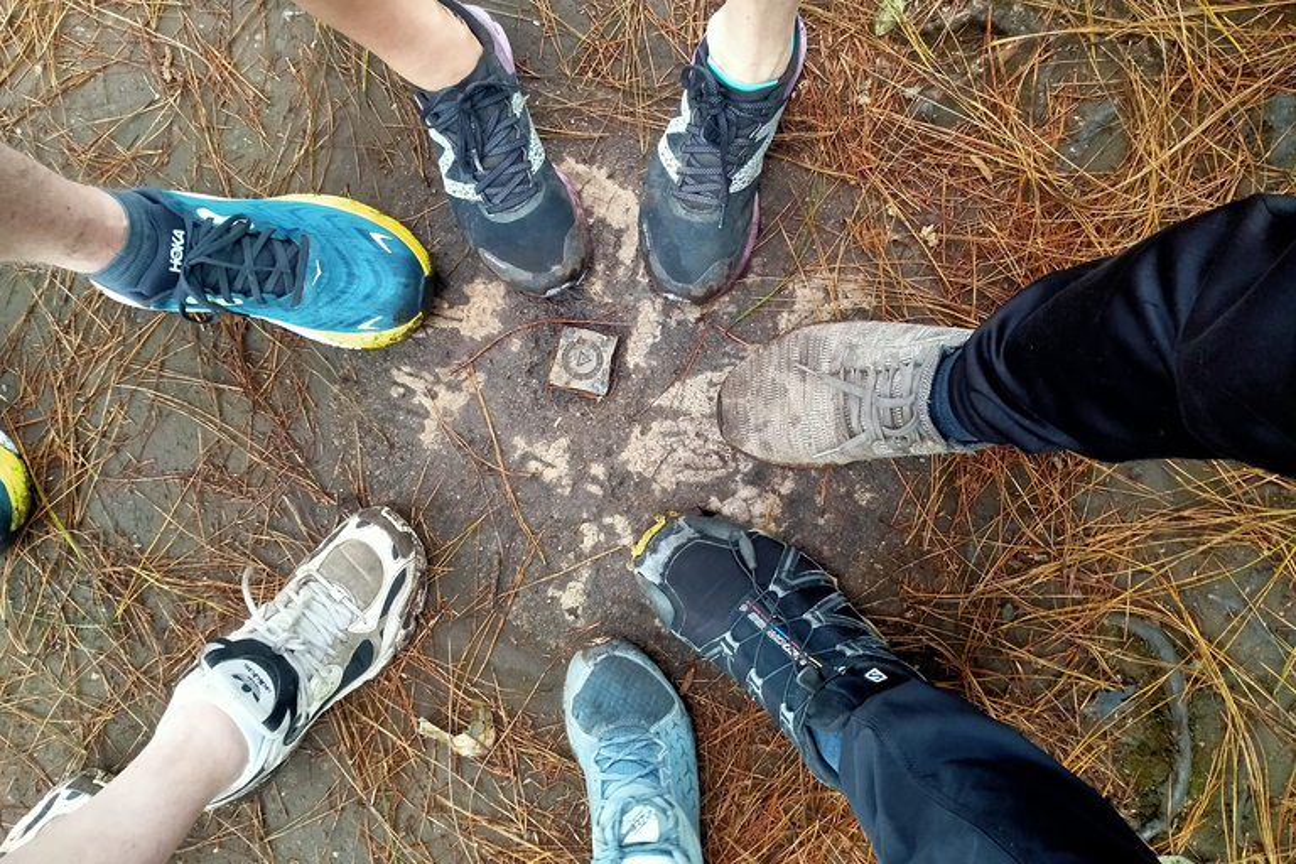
**Tell me how wide the blue running shoe at column 274, row 265 is. Answer in cm. Roughly is fine.**
10

**The beige hiking shoe at column 837, row 395: how wide (cm)? Roughly is fine.**
11

**Please report the distance between the lens and the blue running shoe at column 274, row 265. Answer in cm. Roughly is fine.**
69

**Can u tell how long the white and gray sneaker at column 311, row 640 is
Answer in cm. Roughly is fine.**
28

**Please, the length of the blue running shoe at column 274, row 265 (cm)? Roughly is fine.**
26

